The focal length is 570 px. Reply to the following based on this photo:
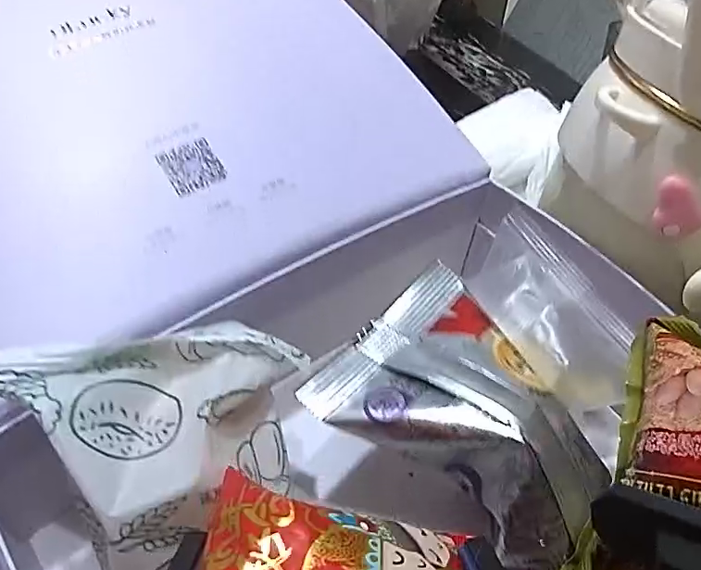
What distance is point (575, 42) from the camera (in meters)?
0.720

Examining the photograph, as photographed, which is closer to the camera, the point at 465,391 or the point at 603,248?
the point at 465,391

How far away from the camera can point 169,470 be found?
11.4 cm

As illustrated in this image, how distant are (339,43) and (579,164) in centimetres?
10.9

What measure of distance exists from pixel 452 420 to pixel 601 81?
0.460 ft

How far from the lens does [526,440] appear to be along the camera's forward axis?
13.8 cm

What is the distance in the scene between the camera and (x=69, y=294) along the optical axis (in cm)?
14.7

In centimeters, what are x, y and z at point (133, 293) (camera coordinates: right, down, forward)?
(-6.1, 0.1, 15.3)

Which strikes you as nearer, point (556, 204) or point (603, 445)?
point (603, 445)

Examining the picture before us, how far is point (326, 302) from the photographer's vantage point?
0.647ft

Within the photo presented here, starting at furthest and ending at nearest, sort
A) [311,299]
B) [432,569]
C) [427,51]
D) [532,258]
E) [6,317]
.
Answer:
[427,51]
[532,258]
[311,299]
[6,317]
[432,569]

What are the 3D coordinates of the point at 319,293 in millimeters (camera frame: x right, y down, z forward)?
(-10, 3, 191)

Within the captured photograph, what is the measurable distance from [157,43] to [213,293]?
11.0 centimetres

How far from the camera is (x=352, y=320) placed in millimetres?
217

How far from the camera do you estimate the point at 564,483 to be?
0.457 ft

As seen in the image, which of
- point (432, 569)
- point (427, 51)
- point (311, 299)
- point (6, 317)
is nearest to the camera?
point (432, 569)

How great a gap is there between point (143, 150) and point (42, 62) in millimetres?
62

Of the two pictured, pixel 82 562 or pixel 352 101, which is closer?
pixel 82 562

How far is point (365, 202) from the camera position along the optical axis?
19.5cm

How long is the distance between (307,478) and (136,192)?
109 mm

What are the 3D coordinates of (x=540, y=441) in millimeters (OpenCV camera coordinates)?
(51, 40, 140)

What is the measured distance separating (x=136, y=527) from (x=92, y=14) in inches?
7.72

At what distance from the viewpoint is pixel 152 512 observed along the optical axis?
109 mm
